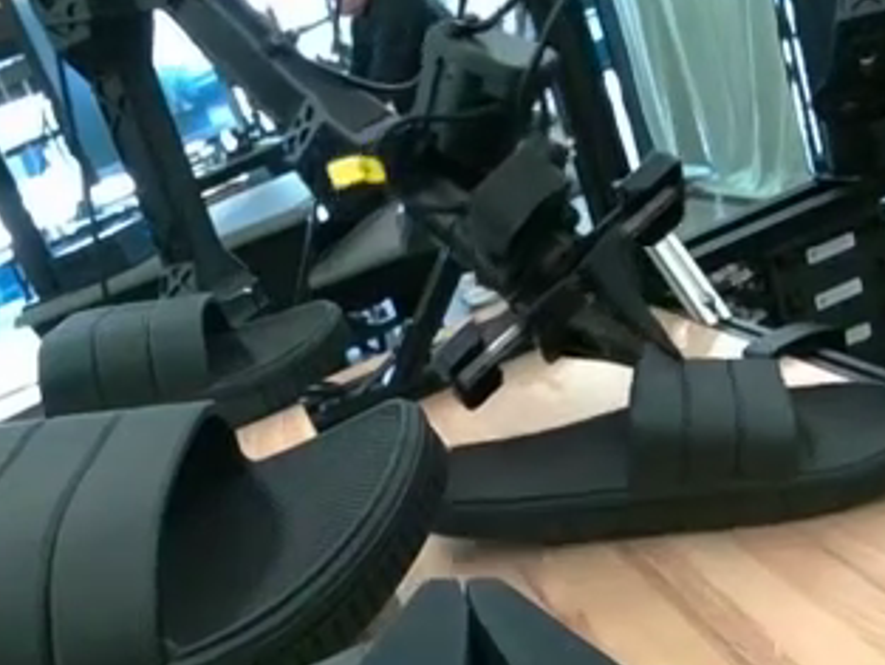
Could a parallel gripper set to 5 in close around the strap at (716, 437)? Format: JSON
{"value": true}
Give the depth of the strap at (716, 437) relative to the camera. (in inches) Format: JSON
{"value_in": 17.4}
